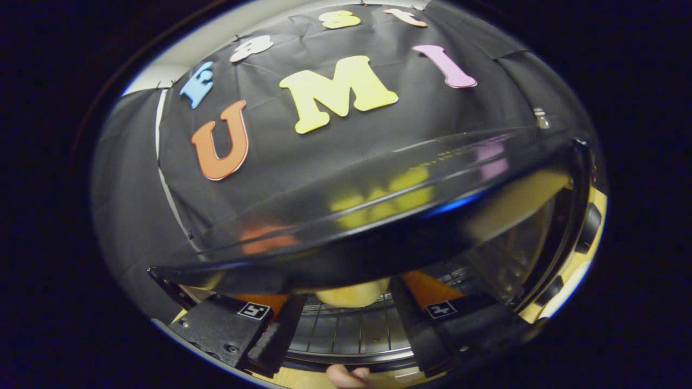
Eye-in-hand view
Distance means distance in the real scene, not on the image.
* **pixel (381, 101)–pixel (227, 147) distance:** 56.2 cm
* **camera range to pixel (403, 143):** 46.5 cm
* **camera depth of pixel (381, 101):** 45.0 cm
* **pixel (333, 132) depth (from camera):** 48.0 cm
